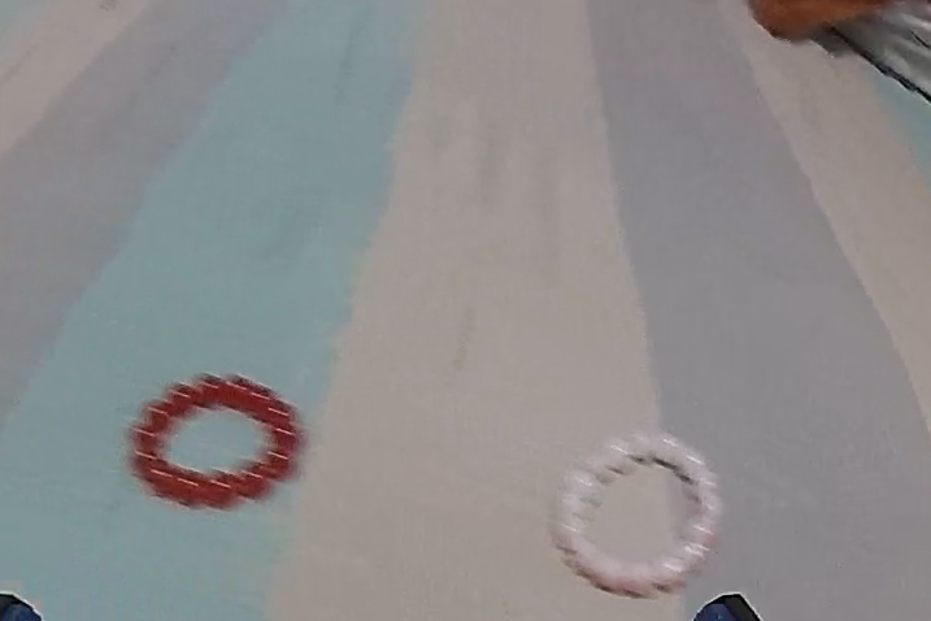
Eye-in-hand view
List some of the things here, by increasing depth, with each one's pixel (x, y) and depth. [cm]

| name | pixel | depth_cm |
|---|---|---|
| white bead bracelet | [579, 495] | 30.6 |
| red bead bracelet | [278, 420] | 34.7 |

